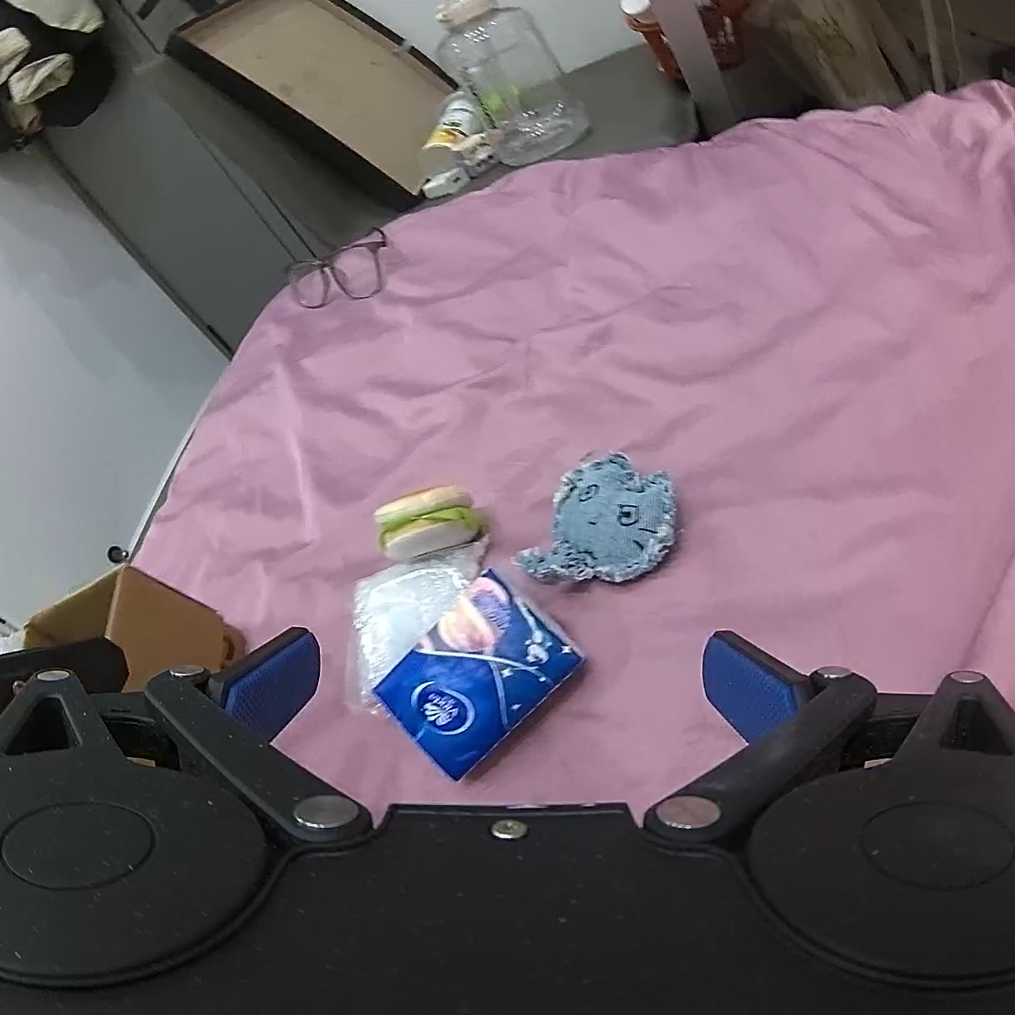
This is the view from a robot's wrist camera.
Operator: How far should the jaws open to grab the blue tissue pack seen at x=474, y=677? A rough figure will do. Don't use digits.
Robot: two inches
Operator: Which one is farther, camera-wise: the cardboard box seen at x=162, y=628 or the blue tissue pack seen at x=474, y=677?
Robot: the cardboard box
